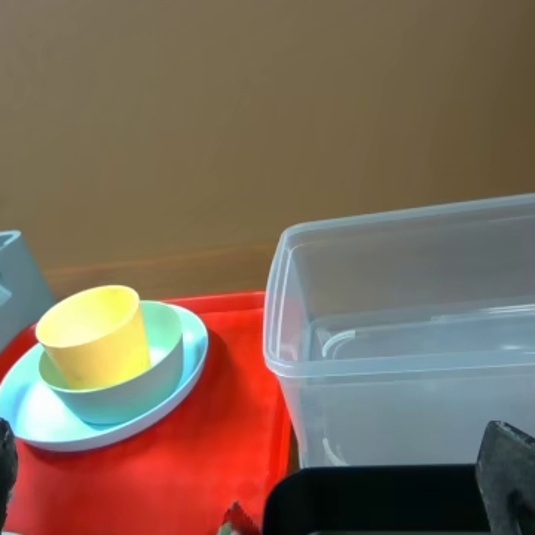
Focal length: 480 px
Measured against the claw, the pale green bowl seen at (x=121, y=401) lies left.
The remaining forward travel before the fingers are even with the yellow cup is 23 cm.
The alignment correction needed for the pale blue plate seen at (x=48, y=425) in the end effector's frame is 16 cm to the left and 20 cm down.
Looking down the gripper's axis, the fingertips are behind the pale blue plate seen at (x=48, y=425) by 22 cm.
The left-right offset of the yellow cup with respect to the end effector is 11 cm to the left.
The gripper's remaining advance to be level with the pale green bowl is 20 cm.
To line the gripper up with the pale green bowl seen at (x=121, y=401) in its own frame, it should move 9 cm to the left and 16 cm down.
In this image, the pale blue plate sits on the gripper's left.
